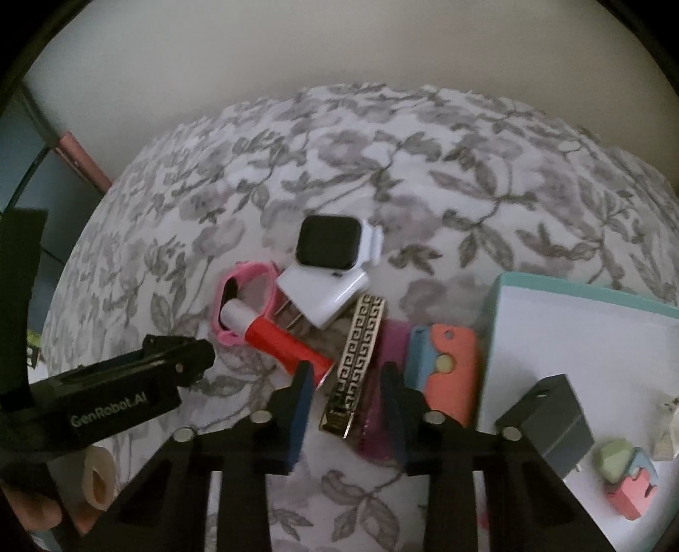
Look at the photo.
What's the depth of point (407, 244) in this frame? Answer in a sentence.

It's about 6.8 in away.

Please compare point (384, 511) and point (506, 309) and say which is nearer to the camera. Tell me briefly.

Closer: point (384, 511)

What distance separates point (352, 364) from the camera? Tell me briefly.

Looks like 5.2 in.

